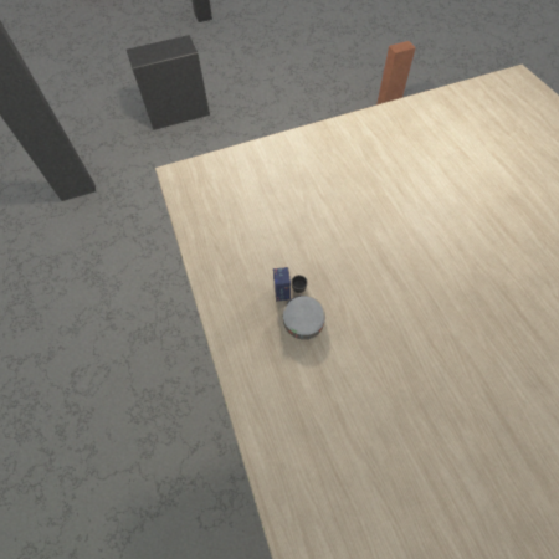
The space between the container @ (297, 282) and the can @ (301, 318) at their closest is 1.8 cm.
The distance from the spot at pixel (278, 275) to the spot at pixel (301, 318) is 9.6 cm.
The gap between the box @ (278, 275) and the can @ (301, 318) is 1.1 cm.
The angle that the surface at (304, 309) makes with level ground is 0 deg.
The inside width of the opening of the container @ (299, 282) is 3.1 cm.
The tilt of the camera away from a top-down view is 28 deg.
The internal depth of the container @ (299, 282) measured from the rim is 1.9 cm.
